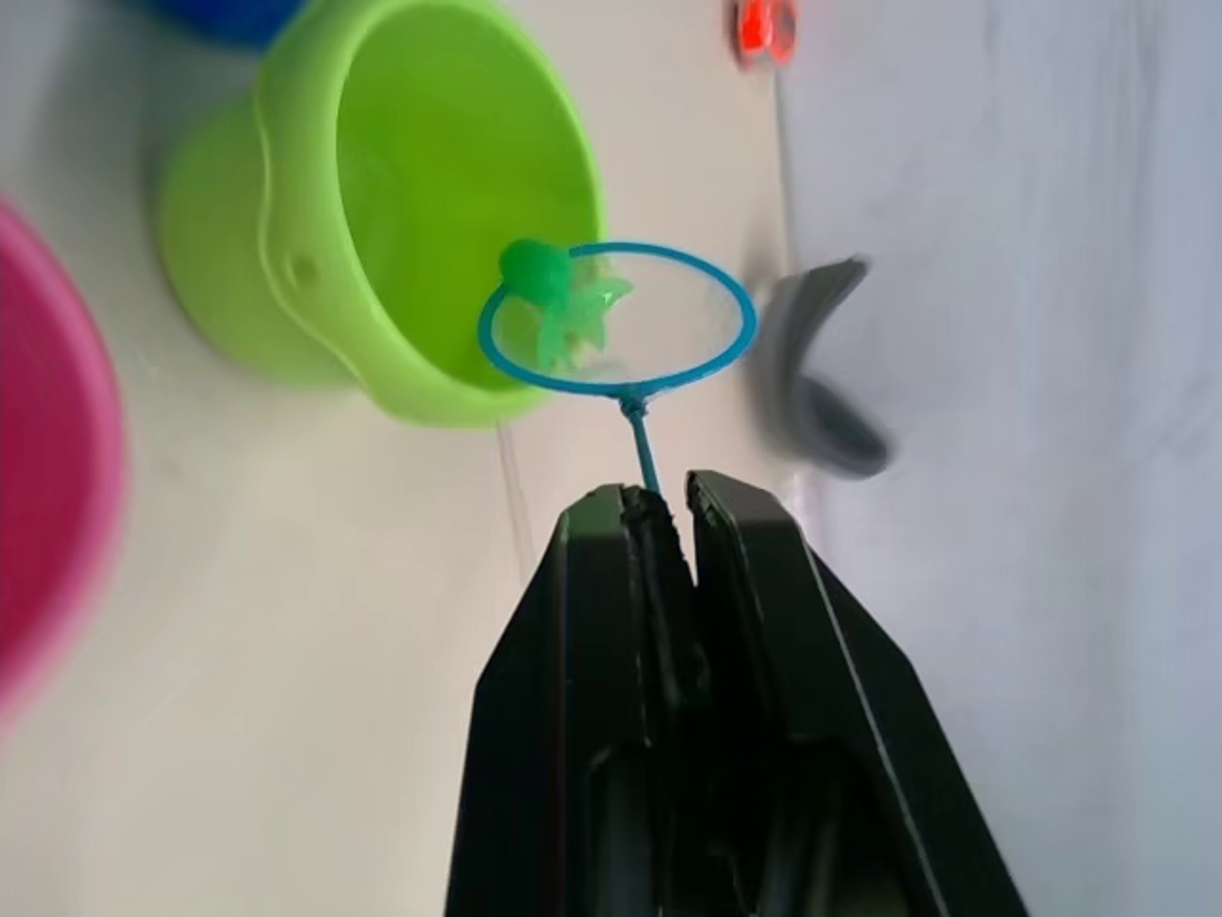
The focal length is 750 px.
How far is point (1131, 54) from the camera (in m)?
0.487
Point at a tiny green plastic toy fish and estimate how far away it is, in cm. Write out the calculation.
Position in the image: (537, 268)
Opposite edges: (507, 287), (604, 336)
Size in pixels = sqrt((604 - 507)^2 + (336 - 287)^2) = 109 px
Physical size ≈ 2.7 cm
Distance = focal length * physical size / size in pixels = 750 * 2.7 / 109 = 18.6 cm
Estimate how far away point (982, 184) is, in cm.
55.0
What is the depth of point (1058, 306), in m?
0.551
